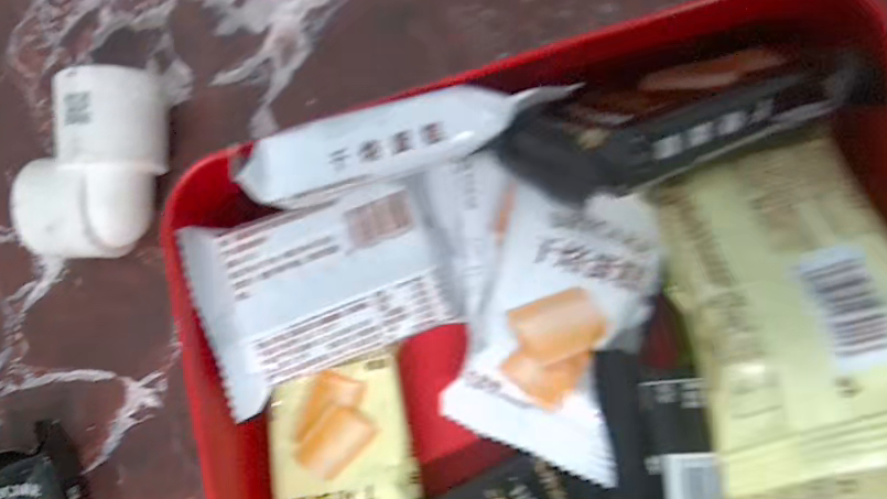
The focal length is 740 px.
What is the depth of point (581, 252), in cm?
20.2
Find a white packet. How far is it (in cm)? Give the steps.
Position in the image: (314, 284)
Edge pixels: (203, 328), (437, 245)
Size in pixels = √((437 - 203)² + (328 - 245)²) = 248 px
True size ≈ 7.5 cm
Distance from the camera = focal length × true size / size in pixels = 740 × 7.5 / 248 = 22.4 cm
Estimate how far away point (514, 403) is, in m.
0.21
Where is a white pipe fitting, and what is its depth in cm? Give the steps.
Position in the image: (86, 193)
Edge pixels: (66, 257), (122, 67)
Size in pixels = √((122 - 66)² + (257 - 67)²) = 198 px
True size ≈ 6.3 cm
Distance from the camera = focal length × true size / size in pixels = 740 × 6.3 / 198 = 23.5 cm
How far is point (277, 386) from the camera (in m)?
0.24
